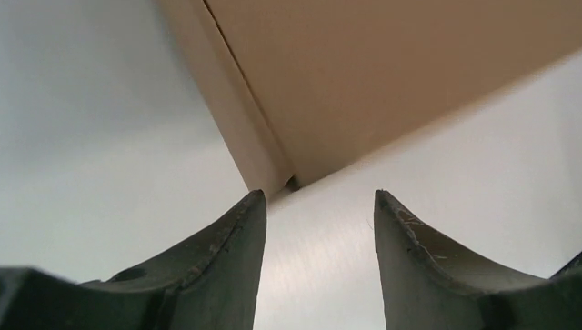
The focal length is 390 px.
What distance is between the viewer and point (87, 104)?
22.0 centimetres

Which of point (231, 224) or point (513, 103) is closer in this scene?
point (231, 224)

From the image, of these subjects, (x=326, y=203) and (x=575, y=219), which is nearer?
(x=326, y=203)

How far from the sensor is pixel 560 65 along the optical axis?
0.366 m

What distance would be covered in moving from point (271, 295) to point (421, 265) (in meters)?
0.206

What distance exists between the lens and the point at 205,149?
0.246 m

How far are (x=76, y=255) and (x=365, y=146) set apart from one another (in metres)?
0.172

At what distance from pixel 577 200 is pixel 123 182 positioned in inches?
16.96

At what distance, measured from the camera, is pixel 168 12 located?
0.749 ft

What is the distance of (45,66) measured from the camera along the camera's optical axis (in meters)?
0.212

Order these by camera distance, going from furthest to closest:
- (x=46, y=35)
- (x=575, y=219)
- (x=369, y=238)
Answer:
(x=575, y=219)
(x=369, y=238)
(x=46, y=35)

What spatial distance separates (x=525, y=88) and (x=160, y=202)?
332 mm

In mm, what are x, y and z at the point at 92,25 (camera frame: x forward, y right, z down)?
(218, -108, -76)

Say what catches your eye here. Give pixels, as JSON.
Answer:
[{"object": "box", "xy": [390, 41]}]

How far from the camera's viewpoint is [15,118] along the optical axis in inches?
8.24

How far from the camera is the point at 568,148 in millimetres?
379

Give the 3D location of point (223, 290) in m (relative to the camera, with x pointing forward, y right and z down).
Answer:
(0.086, -0.014, 0.027)

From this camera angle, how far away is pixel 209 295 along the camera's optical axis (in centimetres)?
7.7
